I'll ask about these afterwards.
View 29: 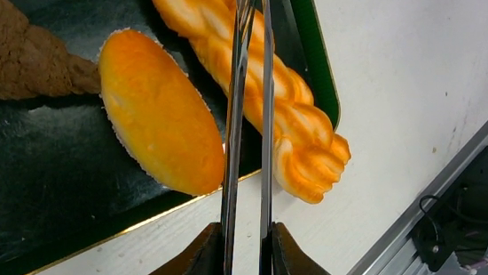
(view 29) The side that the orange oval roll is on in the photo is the left.
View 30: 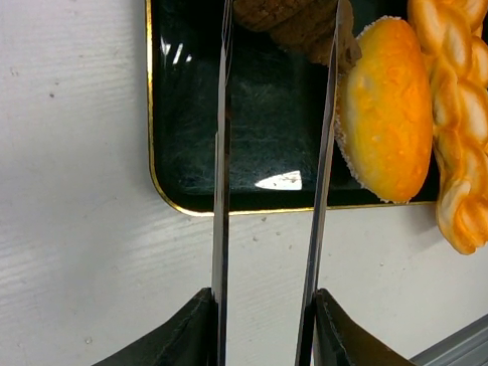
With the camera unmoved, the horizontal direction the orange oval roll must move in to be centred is left.
